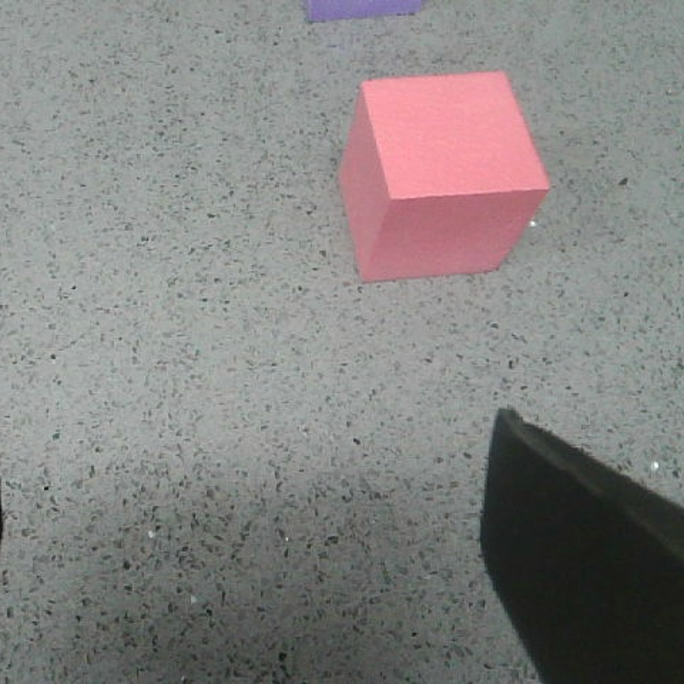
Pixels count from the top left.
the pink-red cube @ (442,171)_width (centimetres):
8.4
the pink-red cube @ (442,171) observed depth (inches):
10.1
